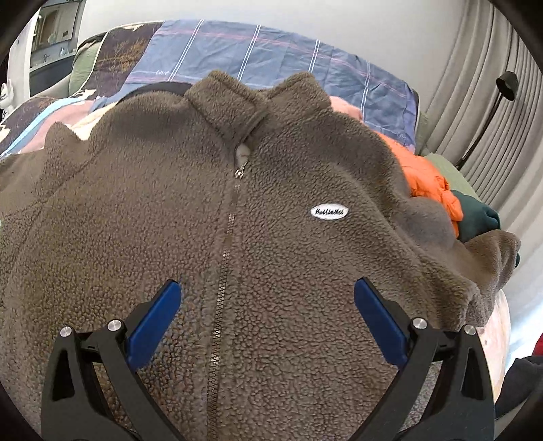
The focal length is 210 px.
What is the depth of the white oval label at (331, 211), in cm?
24.3
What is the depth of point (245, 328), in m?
0.134
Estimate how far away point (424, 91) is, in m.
0.973
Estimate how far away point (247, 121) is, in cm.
24.6
